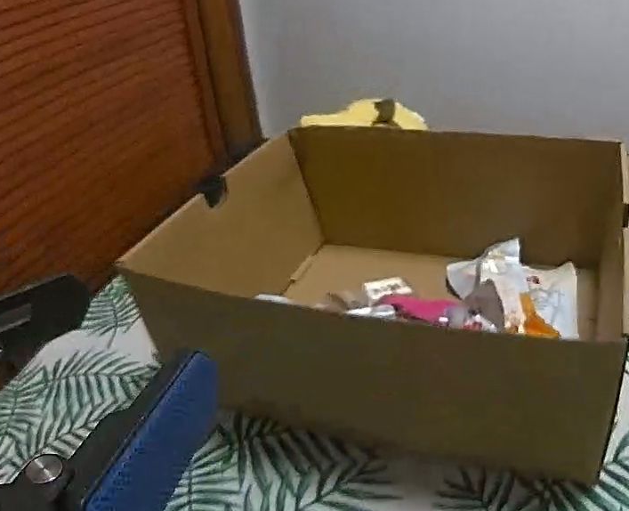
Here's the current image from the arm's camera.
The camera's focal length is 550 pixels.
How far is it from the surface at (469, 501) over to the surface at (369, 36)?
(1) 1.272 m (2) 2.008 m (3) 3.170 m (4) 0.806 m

(2)

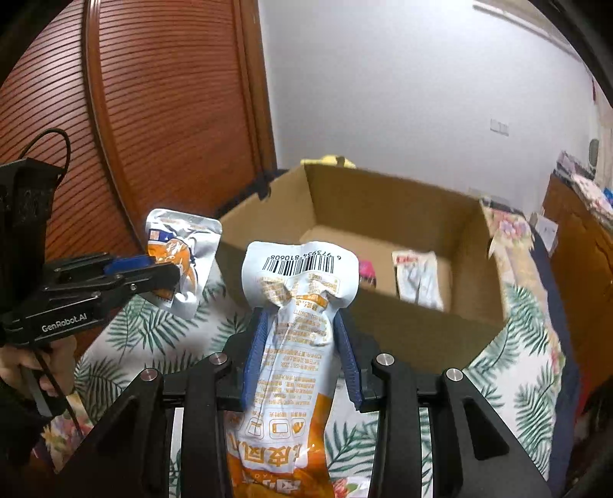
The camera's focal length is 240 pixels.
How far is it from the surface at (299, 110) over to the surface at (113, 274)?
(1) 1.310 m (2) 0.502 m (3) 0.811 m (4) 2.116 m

(4)

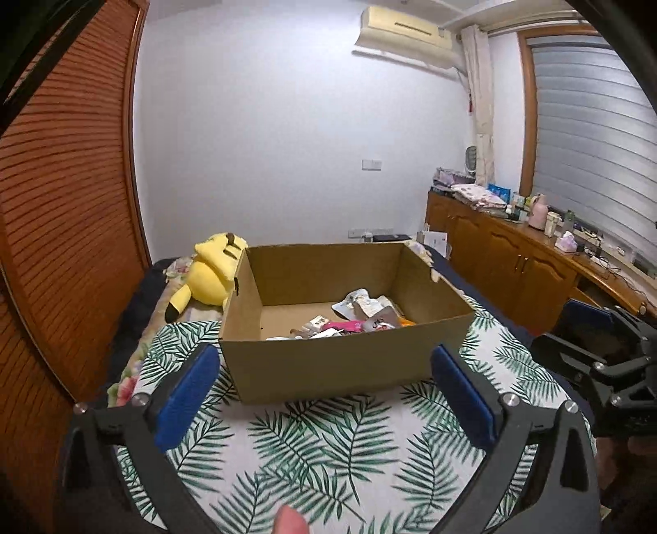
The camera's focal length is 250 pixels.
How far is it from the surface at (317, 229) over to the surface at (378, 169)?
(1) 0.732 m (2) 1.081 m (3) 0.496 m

(1)

